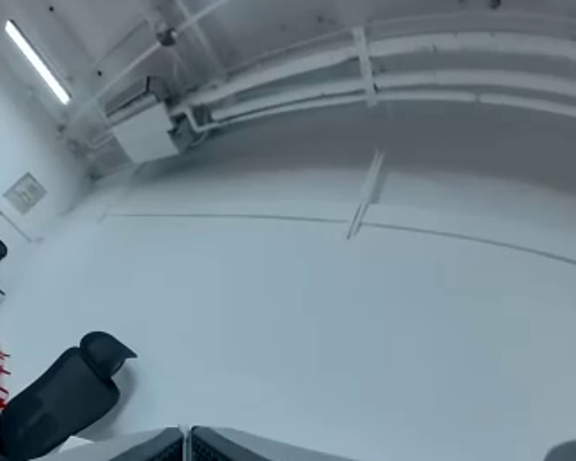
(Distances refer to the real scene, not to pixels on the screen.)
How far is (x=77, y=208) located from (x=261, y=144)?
3.167m

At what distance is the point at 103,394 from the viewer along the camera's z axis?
2.288 feet

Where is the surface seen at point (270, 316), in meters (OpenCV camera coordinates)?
(-0.059, 0.336, 1.048)

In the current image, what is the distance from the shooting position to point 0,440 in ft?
1.538

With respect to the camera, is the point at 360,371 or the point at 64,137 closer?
the point at 360,371

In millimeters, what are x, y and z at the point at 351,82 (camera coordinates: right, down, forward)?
(370, -785, 1485)

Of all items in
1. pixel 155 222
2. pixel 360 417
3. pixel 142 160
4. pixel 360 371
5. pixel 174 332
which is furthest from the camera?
pixel 142 160

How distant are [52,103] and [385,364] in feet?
16.280

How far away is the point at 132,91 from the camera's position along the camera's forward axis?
89.66 inches

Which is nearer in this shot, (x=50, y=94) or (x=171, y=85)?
(x=171, y=85)

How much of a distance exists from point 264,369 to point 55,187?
14.919 feet

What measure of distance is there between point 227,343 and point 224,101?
1.755m

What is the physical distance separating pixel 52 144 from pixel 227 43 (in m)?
3.256

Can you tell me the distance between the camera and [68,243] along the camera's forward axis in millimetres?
2442

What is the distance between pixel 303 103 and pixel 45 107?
4174 millimetres

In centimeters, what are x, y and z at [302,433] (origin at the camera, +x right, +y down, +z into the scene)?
(8.2, 58.4, 68.4)

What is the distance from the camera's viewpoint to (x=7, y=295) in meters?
2.125

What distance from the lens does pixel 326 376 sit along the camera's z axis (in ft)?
2.668

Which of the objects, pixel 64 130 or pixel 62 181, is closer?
pixel 64 130

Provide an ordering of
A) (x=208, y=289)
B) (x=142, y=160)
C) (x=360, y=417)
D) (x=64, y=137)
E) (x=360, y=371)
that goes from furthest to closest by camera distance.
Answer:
(x=64, y=137) > (x=142, y=160) > (x=208, y=289) > (x=360, y=371) > (x=360, y=417)

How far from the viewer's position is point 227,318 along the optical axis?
1.088 meters

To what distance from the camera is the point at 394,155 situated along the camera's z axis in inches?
68.23

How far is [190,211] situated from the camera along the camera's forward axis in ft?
6.289
